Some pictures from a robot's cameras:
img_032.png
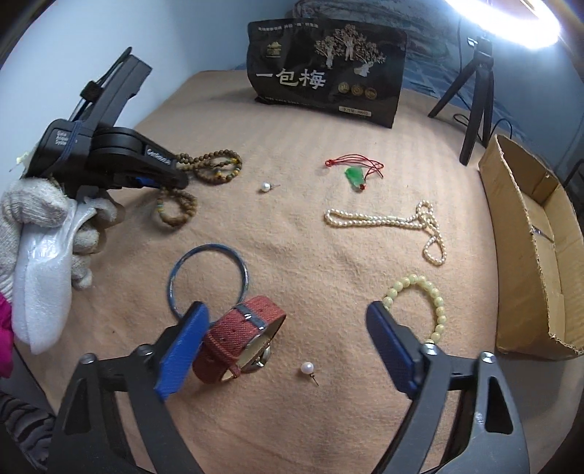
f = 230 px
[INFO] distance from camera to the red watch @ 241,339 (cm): 10.2
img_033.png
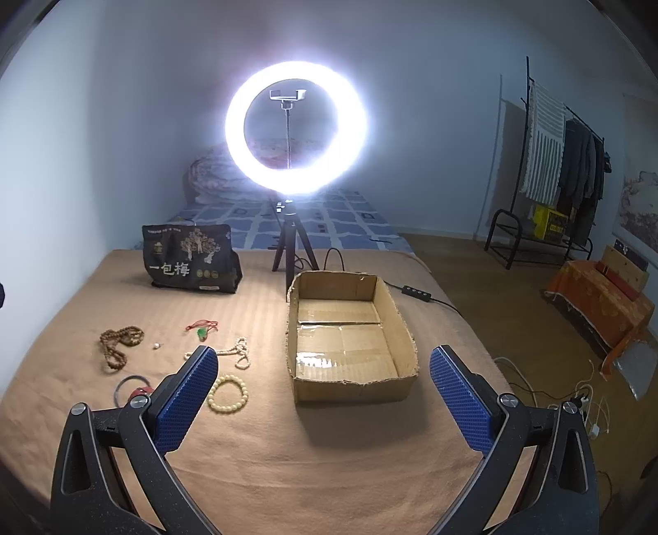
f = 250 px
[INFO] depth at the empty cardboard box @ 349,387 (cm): 27.4
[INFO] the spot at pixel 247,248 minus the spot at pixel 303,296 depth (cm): 23.3
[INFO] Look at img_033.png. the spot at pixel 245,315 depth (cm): 46.2
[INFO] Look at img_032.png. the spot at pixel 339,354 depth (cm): 13.3
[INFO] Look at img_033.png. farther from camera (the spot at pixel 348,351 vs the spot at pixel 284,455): spot at pixel 348,351
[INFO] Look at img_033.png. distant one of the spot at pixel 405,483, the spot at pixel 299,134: spot at pixel 299,134
